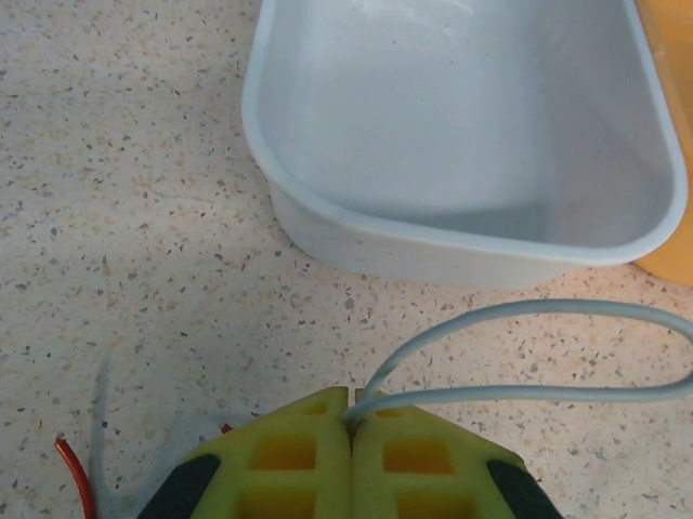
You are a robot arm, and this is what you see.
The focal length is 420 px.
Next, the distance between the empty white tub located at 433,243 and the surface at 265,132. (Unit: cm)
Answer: The segment joining the empty white tub located at 433,243 and the surface at 265,132 has a length of 6.6 cm.
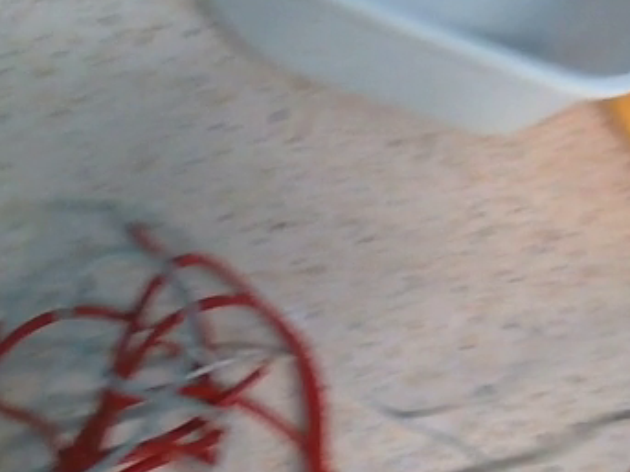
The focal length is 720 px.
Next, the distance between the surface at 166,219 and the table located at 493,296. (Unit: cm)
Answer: The segment joining the surface at 166,219 and the table located at 493,296 has a length of 11.7 cm.
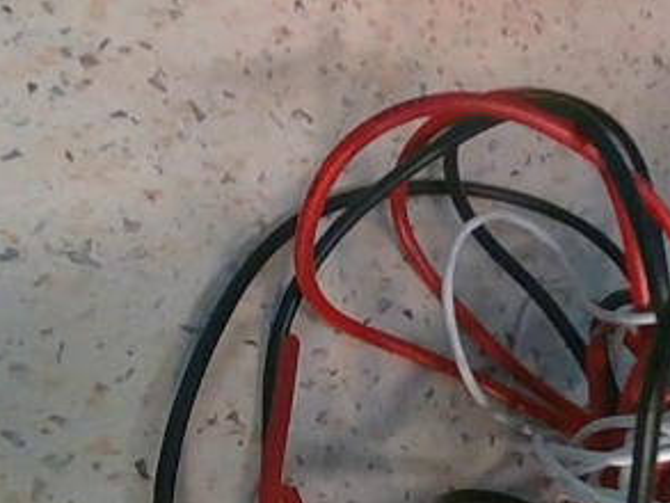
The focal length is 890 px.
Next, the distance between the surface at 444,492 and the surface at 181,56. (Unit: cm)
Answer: The segment joining the surface at 444,492 and the surface at 181,56 has a length of 9.9 cm.
